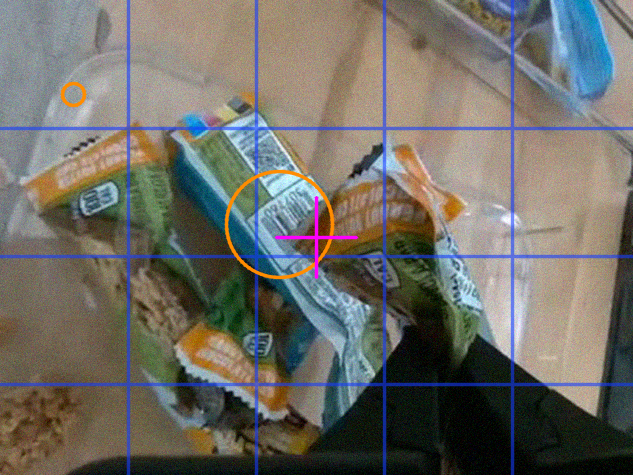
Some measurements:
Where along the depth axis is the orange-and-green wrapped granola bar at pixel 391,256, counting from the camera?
roughly 9.4 cm
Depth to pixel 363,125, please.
roughly 22.4 cm
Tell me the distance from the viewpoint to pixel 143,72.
roughly 18.1 cm
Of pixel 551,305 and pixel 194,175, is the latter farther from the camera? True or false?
false
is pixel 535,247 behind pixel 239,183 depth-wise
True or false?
true
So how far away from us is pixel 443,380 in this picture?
roughly 8.5 cm
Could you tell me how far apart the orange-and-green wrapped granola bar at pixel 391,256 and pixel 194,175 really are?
roughly 7.9 cm
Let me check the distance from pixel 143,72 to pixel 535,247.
roughly 21.6 cm
